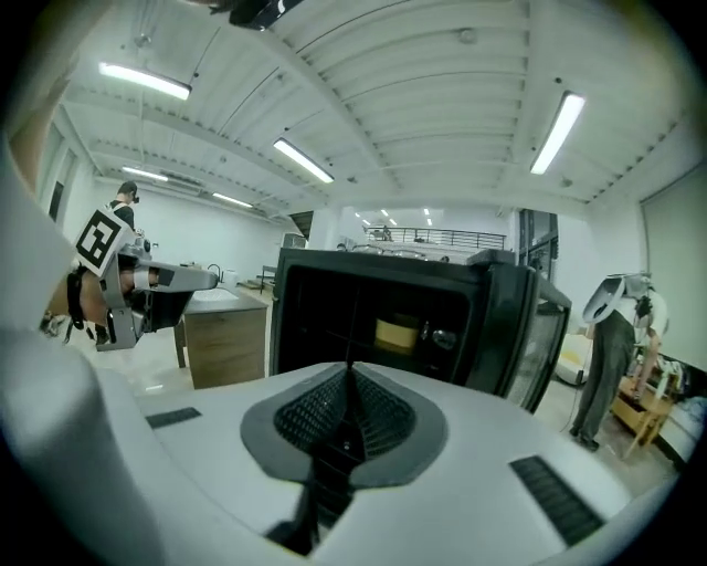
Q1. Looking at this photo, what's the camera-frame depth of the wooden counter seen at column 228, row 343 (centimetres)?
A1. Approx. 73.7 cm.

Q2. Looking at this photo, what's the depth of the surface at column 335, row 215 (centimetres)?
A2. Approx. 382.5 cm.

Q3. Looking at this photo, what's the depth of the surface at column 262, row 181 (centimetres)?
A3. Approx. 330.7 cm.

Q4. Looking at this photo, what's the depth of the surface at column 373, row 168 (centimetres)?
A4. Approx. 233.5 cm.

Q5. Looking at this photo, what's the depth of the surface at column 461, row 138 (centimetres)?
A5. Approx. 147.1 cm.

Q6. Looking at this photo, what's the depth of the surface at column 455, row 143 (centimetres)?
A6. Approx. 157.4 cm.

